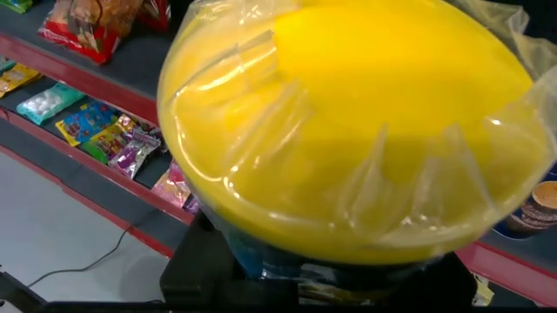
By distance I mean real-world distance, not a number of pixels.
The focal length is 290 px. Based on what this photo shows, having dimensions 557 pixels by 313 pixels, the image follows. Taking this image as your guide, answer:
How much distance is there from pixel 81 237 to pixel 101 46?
1.08 meters

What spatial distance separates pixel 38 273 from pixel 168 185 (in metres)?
0.85

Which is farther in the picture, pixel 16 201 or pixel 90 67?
pixel 16 201

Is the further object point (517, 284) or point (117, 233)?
point (117, 233)

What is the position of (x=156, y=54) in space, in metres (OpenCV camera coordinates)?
(-0.218, -0.188, 0.516)

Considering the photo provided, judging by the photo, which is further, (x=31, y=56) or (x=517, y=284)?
(x=31, y=56)

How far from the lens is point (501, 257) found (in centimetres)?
30.8

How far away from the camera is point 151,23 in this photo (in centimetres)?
57.1

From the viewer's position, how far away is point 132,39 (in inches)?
21.51

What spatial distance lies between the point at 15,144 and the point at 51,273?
2.181ft

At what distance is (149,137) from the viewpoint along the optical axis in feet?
2.93

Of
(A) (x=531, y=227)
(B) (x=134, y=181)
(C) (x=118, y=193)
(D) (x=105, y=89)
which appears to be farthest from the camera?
(C) (x=118, y=193)

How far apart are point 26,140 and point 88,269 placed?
73.0 centimetres

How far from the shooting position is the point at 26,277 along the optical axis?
116.9cm

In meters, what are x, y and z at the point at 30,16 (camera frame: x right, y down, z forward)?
(-0.505, -0.291, 0.589)

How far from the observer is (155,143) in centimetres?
87.9

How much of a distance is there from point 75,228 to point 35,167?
0.36 metres

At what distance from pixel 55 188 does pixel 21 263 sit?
0.34 m

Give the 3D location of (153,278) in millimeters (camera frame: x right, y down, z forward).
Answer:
(-501, 489, 1165)

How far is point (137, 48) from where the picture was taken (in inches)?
20.74

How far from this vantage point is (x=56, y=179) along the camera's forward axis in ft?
4.23

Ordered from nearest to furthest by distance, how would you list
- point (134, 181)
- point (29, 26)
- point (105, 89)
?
point (105, 89)
point (29, 26)
point (134, 181)

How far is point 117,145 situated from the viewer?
2.941ft
